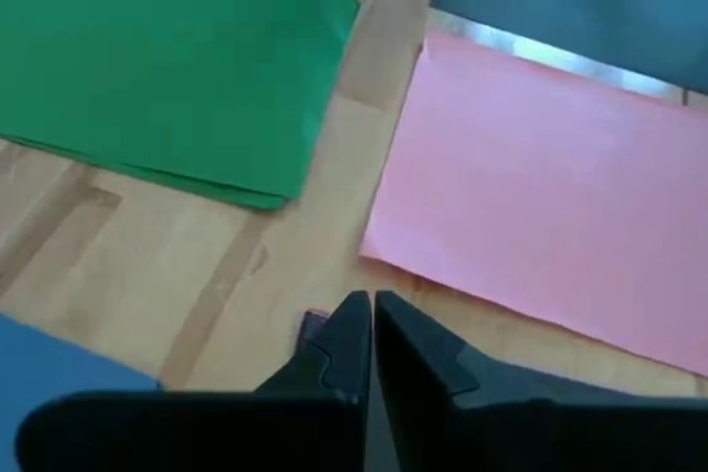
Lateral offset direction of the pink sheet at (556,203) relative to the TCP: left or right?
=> The answer is right.
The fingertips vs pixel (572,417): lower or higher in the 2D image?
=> The fingertips are higher in the 2D image.
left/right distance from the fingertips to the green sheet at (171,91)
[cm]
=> 11.8 cm to the left, more or less.
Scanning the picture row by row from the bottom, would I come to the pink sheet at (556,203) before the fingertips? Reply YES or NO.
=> NO.
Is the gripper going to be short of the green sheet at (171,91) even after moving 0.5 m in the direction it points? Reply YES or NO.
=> NO.
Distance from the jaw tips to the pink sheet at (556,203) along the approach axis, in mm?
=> 181 mm more.
